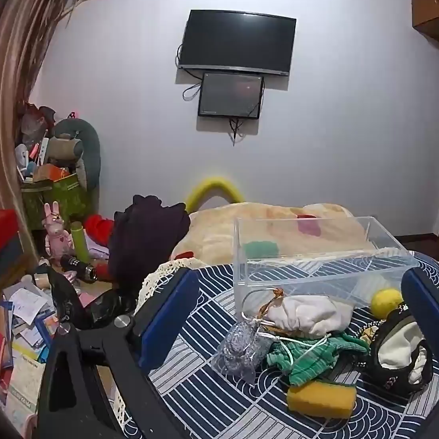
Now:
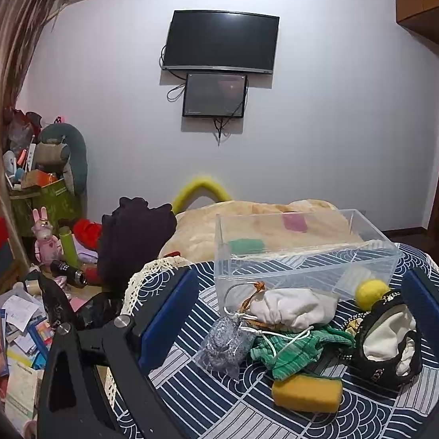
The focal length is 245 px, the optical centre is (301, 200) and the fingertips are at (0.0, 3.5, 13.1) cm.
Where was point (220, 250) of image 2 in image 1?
[237, 254]
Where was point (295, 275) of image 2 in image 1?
[313, 282]
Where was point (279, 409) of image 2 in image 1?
[292, 413]
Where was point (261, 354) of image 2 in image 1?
[278, 359]
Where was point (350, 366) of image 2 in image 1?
[363, 373]
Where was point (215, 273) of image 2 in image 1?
[235, 277]
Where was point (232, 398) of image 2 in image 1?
[246, 402]
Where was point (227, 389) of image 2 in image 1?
[241, 393]
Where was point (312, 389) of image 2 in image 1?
[326, 395]
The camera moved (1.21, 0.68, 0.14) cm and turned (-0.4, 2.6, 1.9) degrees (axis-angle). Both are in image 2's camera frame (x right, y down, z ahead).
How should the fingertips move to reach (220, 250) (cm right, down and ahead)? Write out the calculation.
In image 1: (237, 254)
Lens distortion: small
Without the rotation = (237, 254) rotated by (0.4, -2.6, -1.9) degrees = (227, 255)
Disparity in x = 227 − 220 = 7 px, too small to triangulate
Depth by eye ≈ 31.9 cm
Right of the camera ≈ -11.1 cm
Down from the camera ≈ 6.9 cm
Offset = (right, down, depth) − fingertips = (-11.1, 6.9, 31.9) − (0.0, 3.5, 13.1) = (-11.1, 3.4, 18.8) cm
Between the fingers? no
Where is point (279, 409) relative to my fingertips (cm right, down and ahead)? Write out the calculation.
In image 1: (292, 413)
Lens distortion: too large to triangulate
Depth by eye ≈ 17.9 cm
Right of the camera ≈ -2.2 cm
Down from the camera ≈ 21.0 cm
Offset = (right, down, depth) − fingertips = (-2.2, 21.0, 17.9) − (0.0, 3.5, 13.1) = (-2.2, 17.5, 4.8) cm
Between the fingers? no
